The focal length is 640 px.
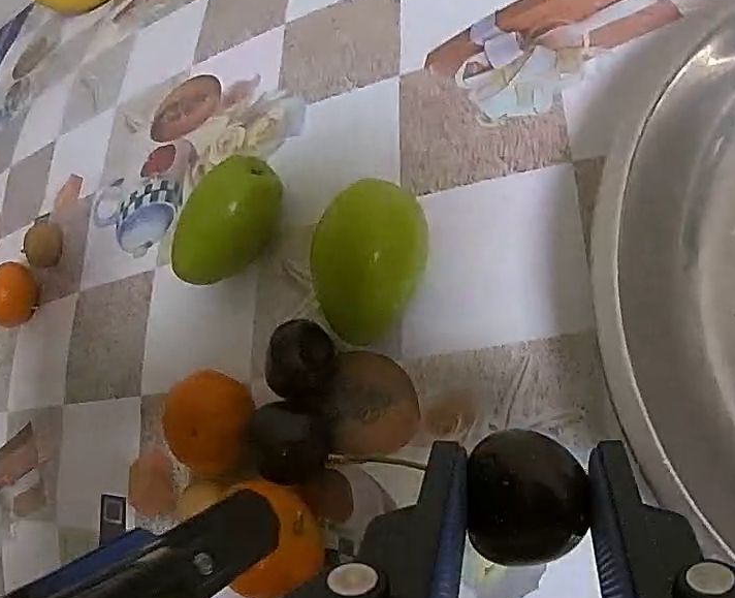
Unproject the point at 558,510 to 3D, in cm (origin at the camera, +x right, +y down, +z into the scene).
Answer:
(3.4, 3.9, 10.7)

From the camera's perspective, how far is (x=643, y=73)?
0.207 meters

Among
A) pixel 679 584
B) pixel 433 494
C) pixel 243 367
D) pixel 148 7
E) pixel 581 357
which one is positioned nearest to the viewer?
pixel 679 584

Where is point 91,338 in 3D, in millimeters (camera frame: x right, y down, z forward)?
(-147, 20, 312)

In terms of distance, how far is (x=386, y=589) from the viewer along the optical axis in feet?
0.255

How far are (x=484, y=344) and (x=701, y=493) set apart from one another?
89mm

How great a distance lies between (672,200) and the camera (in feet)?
0.563

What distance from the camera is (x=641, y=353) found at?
0.498 ft

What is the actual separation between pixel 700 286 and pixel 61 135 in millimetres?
412

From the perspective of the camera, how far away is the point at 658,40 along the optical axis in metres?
0.208

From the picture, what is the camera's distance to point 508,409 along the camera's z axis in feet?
0.636

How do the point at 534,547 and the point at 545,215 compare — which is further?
the point at 545,215

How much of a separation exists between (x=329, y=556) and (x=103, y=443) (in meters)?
0.139

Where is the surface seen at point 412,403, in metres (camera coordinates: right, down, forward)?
(0.015, 0.035, 0.211)

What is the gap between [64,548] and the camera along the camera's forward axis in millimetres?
280

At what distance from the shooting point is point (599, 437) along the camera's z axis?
0.177 meters

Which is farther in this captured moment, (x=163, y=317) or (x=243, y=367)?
(x=163, y=317)

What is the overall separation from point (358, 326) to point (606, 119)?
0.114 meters

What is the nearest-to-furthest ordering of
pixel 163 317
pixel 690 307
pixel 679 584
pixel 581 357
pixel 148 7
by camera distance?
1. pixel 679 584
2. pixel 690 307
3. pixel 581 357
4. pixel 163 317
5. pixel 148 7

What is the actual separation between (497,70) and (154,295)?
18.7 cm

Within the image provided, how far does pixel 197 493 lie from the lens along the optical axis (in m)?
0.219

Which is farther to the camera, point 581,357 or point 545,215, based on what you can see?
point 545,215

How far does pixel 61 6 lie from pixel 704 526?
567 mm
